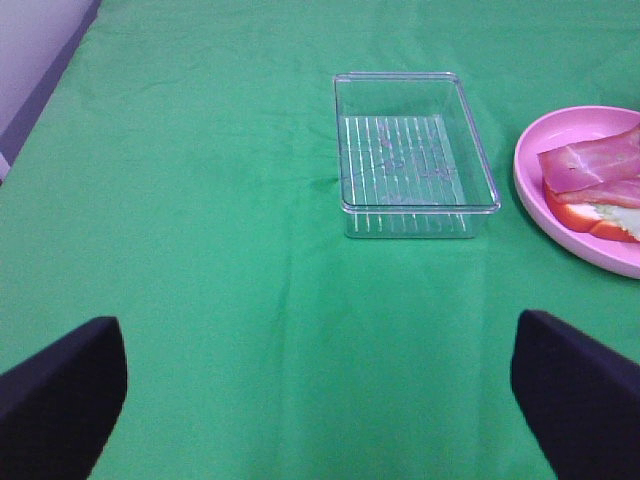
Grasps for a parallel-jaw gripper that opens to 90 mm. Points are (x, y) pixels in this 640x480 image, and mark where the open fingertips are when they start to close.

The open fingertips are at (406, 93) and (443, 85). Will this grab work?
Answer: No

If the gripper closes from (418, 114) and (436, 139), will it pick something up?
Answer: No

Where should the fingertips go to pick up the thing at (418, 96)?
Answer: [[442, 151], [487, 151]]

